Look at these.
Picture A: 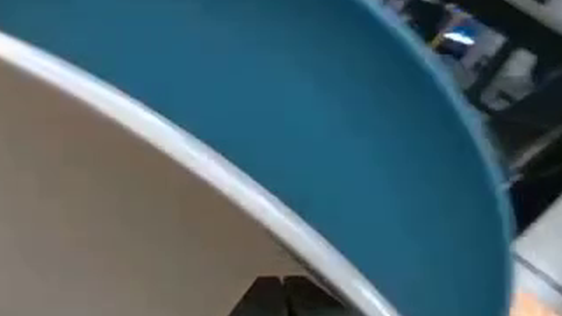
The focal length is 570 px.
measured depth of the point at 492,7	94 centimetres
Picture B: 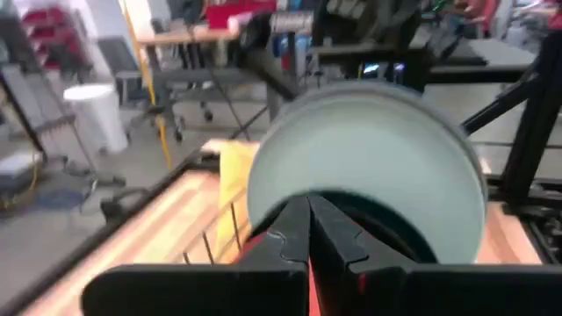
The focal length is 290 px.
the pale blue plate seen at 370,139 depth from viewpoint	28 centimetres
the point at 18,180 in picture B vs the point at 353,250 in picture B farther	the point at 18,180 in picture B
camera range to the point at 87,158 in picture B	269 centimetres
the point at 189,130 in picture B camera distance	319 centimetres
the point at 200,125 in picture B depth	330 centimetres
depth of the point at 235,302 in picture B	4 centimetres
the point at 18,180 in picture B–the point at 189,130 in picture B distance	150 centimetres
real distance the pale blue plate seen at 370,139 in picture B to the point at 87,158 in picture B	310 centimetres
